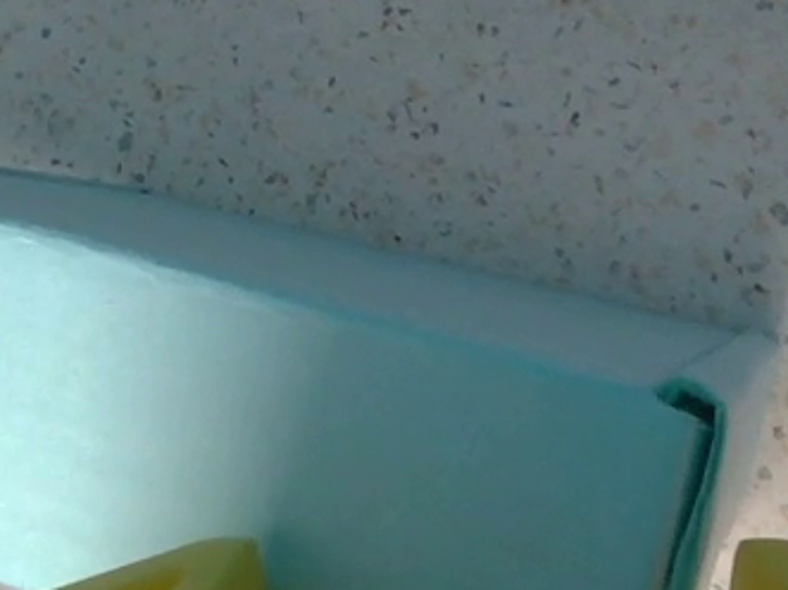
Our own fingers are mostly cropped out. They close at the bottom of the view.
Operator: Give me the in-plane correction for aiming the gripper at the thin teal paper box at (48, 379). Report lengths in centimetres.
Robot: 5.1 centimeters to the left and 1.2 centimeters up to line up with the thin teal paper box at (48, 379).
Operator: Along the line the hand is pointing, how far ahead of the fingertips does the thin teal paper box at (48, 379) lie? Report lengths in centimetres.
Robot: 1.8 centimeters.
